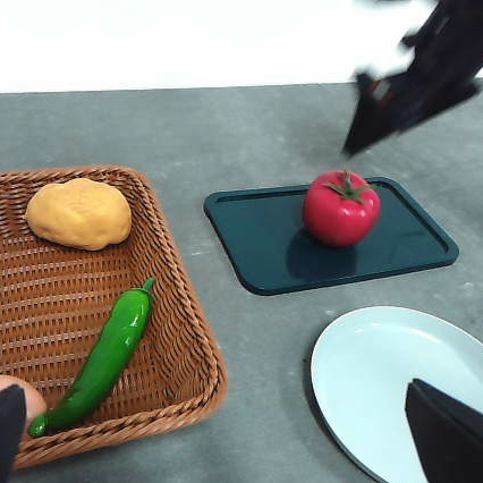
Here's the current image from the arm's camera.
After turning the printed photo 360 degrees, which side of the green pepper located at <123, 331> is the tomato located at <341, 206> on, right or left? Return JSON. Answer: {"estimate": "right"}
If the tomato located at <341, 206> stays put and the green pepper located at <123, 331> is nudged sideways toward it, is the green pepper located at <123, 331> nudged left or right? Return JSON. Answer: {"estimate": "right"}
